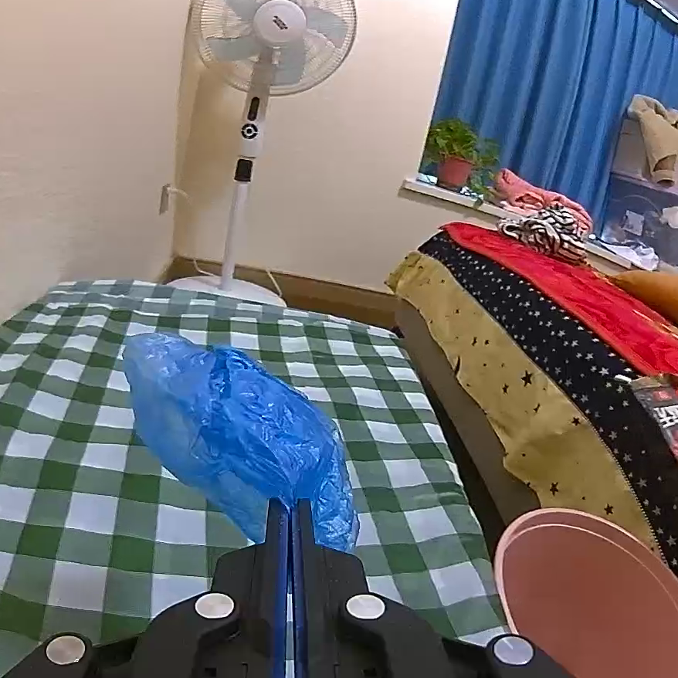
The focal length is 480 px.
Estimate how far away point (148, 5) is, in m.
0.62
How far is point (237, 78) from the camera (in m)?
1.09
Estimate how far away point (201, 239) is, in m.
1.57
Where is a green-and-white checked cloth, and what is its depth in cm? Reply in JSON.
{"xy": [18, 515], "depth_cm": 26.9}
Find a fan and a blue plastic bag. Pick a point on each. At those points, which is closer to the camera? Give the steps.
Fan: pixel (275, 13), depth ~ 89.8 cm
Blue plastic bag: pixel (232, 431), depth ~ 12.5 cm
Comparison: 12.5 < 89.8
Closer: blue plastic bag
